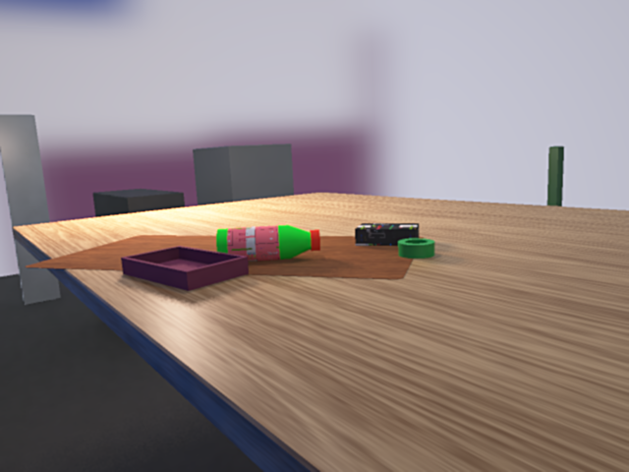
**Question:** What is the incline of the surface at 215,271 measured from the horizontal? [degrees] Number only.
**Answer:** 90

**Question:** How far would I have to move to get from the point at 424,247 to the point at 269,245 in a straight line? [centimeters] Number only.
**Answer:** 20.9

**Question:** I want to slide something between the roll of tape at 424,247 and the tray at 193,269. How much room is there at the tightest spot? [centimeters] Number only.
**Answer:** 21.1

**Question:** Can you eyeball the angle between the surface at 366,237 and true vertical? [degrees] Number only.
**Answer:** 0

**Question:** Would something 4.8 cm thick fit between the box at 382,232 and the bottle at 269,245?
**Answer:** yes

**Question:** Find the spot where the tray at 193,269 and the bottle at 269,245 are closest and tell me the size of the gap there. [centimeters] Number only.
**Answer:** 0.5

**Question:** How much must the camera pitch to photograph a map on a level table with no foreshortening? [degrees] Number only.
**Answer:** 80

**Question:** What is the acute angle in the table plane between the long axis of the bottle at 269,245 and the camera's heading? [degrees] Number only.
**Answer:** 87

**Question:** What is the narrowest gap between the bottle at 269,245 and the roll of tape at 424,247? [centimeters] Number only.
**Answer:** 10.9

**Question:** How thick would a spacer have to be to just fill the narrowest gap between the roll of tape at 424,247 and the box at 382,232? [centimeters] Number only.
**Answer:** 3.6

